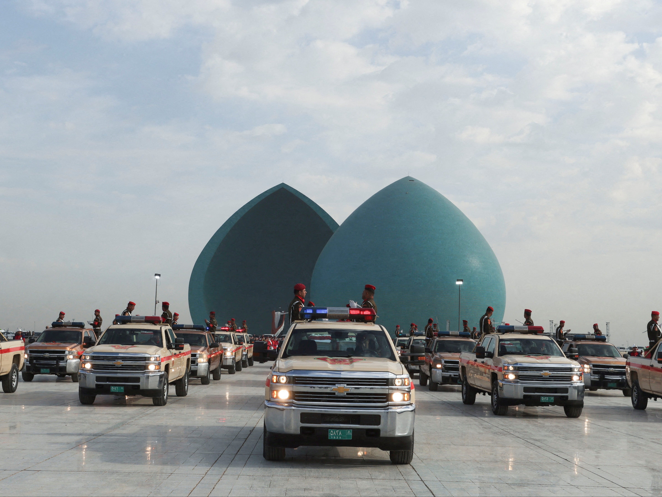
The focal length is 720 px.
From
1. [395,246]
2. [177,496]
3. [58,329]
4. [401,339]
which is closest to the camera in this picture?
[177,496]

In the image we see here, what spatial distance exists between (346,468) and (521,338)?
9.24 m

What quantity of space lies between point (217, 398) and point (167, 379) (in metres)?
2.22

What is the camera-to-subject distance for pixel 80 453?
971cm

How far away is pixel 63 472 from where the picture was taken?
329 inches

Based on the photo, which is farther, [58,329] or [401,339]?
[401,339]

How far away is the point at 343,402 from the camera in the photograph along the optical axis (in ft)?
29.3

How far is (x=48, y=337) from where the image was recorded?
24085 millimetres

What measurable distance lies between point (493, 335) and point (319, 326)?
8.34 m

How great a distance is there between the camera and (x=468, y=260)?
78048 millimetres

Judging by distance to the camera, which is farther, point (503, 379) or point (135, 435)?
point (503, 379)

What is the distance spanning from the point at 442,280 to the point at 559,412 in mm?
58411

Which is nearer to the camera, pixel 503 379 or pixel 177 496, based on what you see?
pixel 177 496

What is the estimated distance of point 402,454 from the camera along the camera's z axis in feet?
30.8

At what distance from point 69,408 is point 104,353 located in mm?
1337

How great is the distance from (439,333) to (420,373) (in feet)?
5.80

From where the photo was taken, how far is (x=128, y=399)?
59.7 feet

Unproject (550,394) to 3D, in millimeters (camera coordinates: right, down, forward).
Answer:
(4706, 3140, 15438)

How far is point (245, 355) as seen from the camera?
1369 inches

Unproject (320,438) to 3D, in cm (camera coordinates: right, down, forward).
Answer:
(-12, 233, 888)

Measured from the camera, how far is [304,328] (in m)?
10.4

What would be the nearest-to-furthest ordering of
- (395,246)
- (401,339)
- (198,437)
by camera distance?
(198,437) → (401,339) → (395,246)

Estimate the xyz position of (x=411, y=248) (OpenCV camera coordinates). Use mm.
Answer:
(8633, 60, 77539)
